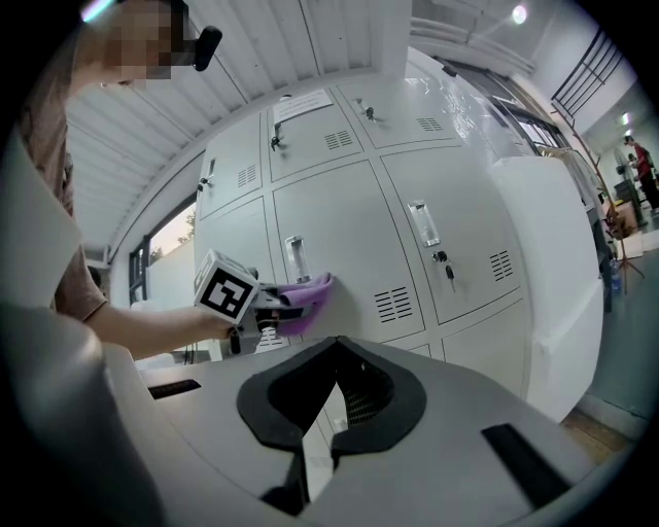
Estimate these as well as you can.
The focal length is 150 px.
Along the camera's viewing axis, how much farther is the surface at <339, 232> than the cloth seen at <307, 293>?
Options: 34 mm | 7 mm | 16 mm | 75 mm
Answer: 75 mm
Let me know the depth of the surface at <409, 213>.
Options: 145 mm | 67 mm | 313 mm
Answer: 313 mm
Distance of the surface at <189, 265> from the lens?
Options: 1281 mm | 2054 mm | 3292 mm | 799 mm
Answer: 1281 mm
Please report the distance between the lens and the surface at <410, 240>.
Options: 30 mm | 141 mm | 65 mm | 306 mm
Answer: 306 mm
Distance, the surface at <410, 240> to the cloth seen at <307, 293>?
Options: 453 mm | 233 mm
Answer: 233 mm
